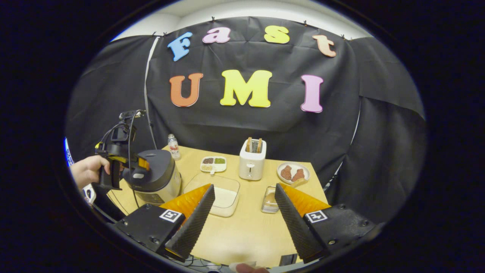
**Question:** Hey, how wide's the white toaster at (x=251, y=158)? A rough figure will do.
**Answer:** ~12 cm.

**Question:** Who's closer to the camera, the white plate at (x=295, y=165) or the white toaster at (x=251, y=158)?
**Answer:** The white toaster.

